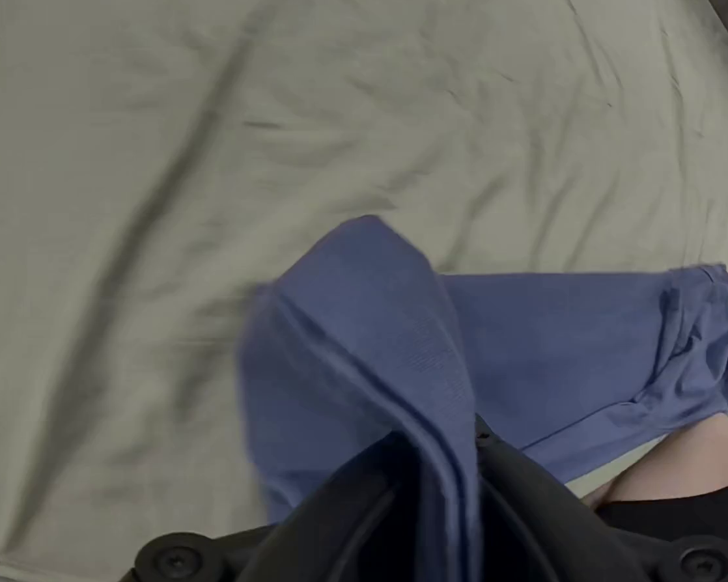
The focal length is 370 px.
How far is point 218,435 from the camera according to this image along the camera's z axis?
198mm

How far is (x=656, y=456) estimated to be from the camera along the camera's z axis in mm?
268

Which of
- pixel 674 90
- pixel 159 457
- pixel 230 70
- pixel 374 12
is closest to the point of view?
pixel 159 457

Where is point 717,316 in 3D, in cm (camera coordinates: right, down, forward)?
(36.6, 3.9, 26.4)

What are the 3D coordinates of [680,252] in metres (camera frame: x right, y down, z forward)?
(0.342, -0.036, 0.299)

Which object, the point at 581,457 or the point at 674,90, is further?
the point at 674,90

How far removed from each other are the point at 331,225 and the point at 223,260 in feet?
0.226

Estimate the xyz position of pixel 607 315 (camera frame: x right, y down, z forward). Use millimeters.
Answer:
(167, 20, 218)

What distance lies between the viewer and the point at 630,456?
0.238 metres

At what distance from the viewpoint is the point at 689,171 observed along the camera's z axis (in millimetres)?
330

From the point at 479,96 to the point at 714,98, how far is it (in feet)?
1.959

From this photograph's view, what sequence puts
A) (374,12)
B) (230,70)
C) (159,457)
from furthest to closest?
(374,12) > (230,70) > (159,457)

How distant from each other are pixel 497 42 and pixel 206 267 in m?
0.318

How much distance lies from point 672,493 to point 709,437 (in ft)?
0.241

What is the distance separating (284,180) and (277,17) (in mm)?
147

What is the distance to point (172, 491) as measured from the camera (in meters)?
0.187

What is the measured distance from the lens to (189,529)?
0.185 m

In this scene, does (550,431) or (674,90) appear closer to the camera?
(550,431)

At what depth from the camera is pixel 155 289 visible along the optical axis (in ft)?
0.659

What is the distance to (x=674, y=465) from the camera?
0.250 meters

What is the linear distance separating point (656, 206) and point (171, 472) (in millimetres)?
482

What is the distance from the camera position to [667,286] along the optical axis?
0.820 feet

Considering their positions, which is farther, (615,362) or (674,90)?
(674,90)
